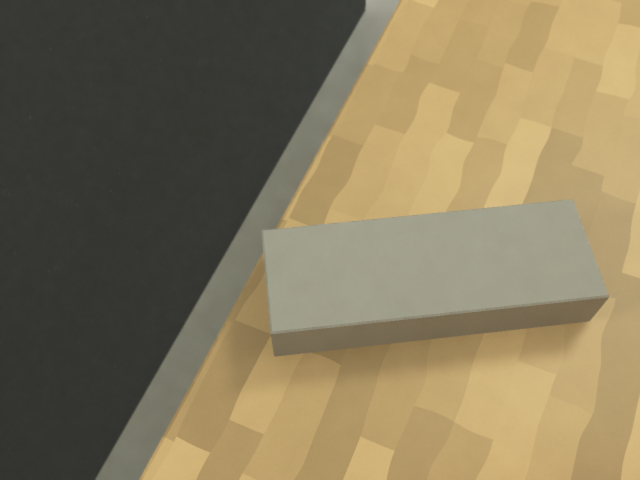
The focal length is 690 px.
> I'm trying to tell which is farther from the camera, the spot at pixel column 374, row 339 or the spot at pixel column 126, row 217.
The spot at pixel column 126, row 217
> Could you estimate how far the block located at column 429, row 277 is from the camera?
34.6cm
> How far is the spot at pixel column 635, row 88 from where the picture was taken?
45.3cm
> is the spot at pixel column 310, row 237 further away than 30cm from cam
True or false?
True
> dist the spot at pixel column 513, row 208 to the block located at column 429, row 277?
6.3cm
